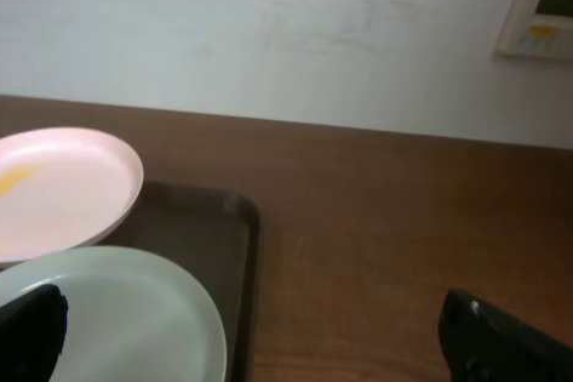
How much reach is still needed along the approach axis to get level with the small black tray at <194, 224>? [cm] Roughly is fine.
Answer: Along the tool axis, the small black tray at <194, 224> sits beyond the tool tip by 25 cm.
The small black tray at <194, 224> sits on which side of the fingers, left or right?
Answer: To center on the small black tray at <194, 224>, the arm must translate left.
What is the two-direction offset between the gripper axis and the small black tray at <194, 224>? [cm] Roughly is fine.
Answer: The alignment correction needed for the small black tray at <194, 224> in the gripper's own frame is 6 cm to the left and 14 cm down.
